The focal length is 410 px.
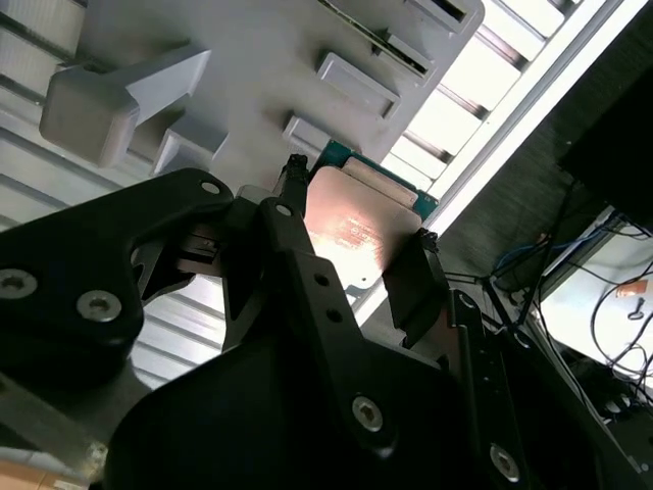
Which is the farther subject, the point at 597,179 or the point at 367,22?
the point at 597,179

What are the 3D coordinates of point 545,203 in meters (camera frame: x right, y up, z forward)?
(0.694, 0.124, 1.266)

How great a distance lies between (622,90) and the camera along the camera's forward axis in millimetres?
1075

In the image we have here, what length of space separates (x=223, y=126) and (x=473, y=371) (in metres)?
0.26

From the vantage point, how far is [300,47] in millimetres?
264

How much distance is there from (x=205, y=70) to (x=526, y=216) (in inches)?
49.40

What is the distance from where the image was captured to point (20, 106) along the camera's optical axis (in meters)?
0.29

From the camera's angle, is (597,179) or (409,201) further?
(597,179)

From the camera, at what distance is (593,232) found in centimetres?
102.7

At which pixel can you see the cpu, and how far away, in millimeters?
[357,229], 144 millimeters

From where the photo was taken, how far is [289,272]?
85 mm

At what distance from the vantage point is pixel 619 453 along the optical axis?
85 millimetres

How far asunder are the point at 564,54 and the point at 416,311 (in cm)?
24.6

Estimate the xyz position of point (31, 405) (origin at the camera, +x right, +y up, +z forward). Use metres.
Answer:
(-0.041, -0.023, 0.056)

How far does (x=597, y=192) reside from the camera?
1.02 m

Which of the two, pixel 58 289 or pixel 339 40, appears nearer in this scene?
pixel 58 289

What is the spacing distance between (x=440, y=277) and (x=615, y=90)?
4.181 ft

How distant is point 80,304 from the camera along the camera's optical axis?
0.201 feet
